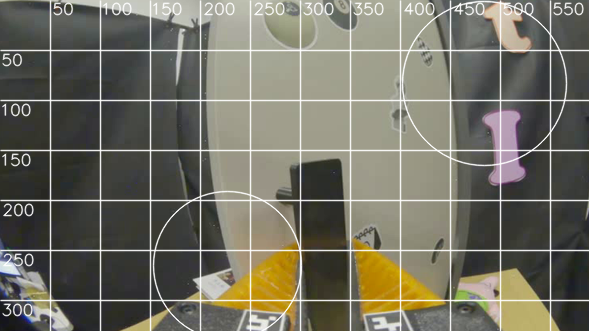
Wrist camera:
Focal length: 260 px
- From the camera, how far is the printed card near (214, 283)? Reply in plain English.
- From the viewpoint of this photo, the printed card near (214, 283) is 73.1 centimeters away.
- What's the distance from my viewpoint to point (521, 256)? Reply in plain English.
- The camera sees point (521, 256) at a depth of 68.8 centimeters.
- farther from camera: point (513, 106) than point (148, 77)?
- No
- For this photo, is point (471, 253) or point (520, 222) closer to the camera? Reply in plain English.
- Of point (471, 253) and point (520, 222), the camera is closer to point (520, 222).
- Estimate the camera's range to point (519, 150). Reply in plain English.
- Measured from the camera, point (519, 150) is 67.4 centimeters away.
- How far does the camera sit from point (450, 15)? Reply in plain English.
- Seen from the camera, point (450, 15) lies at a depth of 70.3 centimeters.
